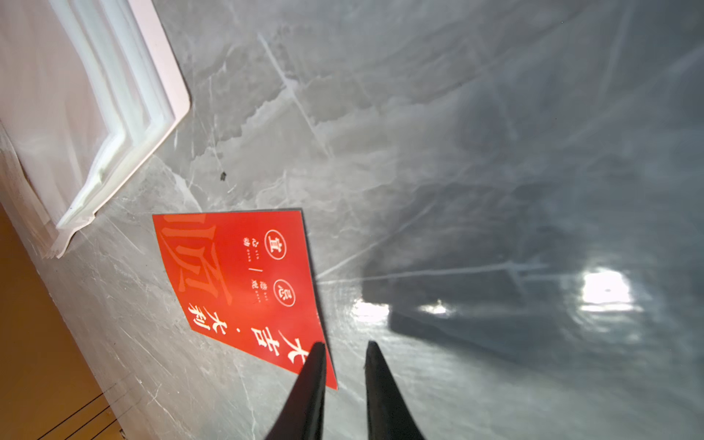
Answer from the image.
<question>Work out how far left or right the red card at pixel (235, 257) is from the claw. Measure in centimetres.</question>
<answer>6.5 centimetres to the left</answer>
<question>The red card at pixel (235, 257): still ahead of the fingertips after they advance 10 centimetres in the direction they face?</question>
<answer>no</answer>
